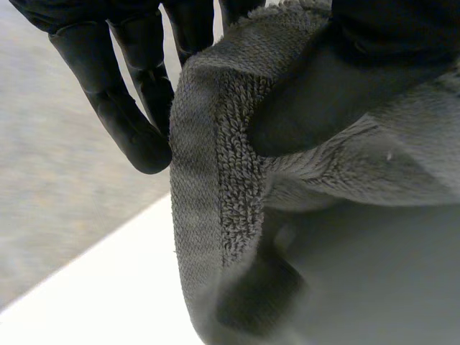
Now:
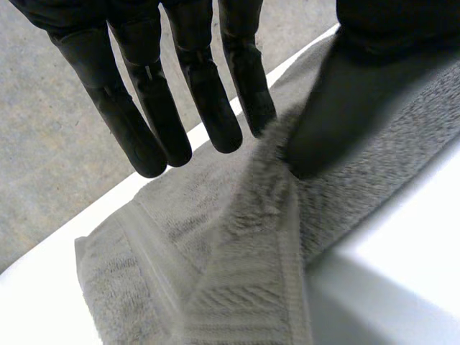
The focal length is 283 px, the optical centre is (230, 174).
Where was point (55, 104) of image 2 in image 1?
[49, 167]
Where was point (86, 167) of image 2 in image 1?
[73, 225]
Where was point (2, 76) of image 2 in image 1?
[2, 143]
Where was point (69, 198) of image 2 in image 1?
[54, 254]
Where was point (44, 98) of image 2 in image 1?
[38, 162]
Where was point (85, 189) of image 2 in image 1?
[70, 245]
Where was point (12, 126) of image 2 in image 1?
[6, 188]
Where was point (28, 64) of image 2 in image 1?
[27, 131]
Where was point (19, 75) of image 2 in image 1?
[18, 141]
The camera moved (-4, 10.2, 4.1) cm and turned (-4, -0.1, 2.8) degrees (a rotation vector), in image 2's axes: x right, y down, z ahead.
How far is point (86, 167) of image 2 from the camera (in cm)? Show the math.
Same point in image 1: (73, 225)
Lens distortion: small
Corrected for the turn = (73, 225) rotated by (4, 0.1, -2.8) degrees = (78, 212)
Shift in y = 212 - 167 = 45 px
Pixels from centre = 212 - 174 = 38 px
Depth = (focal length * move down - pixels from centre * move ahead) / shift = (283 * 10.2 - 38 * 4.1) / 45 = (2886.6 - 155.8) / 45 = 2730.8 / 45 = 60.7 cm
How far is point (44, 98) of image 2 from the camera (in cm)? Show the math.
Same point in image 1: (38, 162)
Lens distortion: small
Corrected for the turn = (38, 162) rotated by (4, 0.1, -2.8) degrees = (37, 152)
Shift in y = 152 - 98 = 54 px
Pixels from centre = 152 - 174 = -22 px
Depth = (focal length * move down - pixels from centre * move ahead) / shift = (283 * 10.2 - (-22) * 4.1) / 54 = (2886.6 - (-90.2)) / 54 = 2976.8 / 54 = 55.1 cm
